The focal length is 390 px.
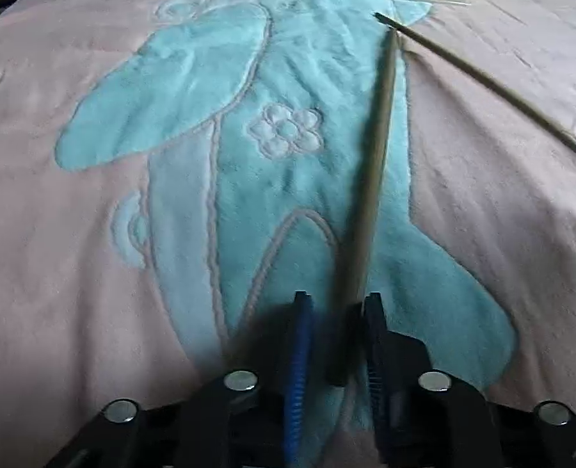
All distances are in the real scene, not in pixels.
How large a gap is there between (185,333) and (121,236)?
0.161 feet

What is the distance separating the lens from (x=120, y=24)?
25.6 cm

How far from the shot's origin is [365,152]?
0.578 ft

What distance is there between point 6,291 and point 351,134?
171mm

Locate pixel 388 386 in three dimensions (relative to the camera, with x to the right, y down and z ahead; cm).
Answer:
(2.1, 3.3, 7.8)

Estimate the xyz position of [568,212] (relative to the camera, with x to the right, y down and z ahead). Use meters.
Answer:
(0.135, -0.008, 0.156)

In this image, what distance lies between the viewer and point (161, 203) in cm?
15.7

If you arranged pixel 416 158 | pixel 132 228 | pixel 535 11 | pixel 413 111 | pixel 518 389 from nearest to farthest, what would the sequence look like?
pixel 518 389
pixel 132 228
pixel 416 158
pixel 413 111
pixel 535 11

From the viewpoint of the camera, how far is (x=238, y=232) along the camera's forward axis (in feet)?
0.494

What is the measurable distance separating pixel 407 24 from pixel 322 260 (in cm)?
22.1

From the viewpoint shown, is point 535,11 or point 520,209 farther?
point 535,11

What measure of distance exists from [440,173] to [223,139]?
10.2 centimetres

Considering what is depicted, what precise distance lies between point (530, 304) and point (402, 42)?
0.646 feet

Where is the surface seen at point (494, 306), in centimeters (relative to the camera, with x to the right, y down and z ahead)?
(7.6, 2.8, 13.1)

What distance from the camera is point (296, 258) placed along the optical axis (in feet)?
0.473

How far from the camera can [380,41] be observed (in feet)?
0.791

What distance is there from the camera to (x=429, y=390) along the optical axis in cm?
7.3

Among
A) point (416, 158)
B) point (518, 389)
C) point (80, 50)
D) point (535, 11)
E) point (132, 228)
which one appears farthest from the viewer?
point (535, 11)

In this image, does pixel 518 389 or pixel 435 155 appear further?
pixel 435 155

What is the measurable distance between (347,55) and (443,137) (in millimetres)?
86

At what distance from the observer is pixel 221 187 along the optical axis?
0.163 metres

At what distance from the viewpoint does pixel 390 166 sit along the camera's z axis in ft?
0.563

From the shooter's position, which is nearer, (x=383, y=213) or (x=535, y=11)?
(x=383, y=213)
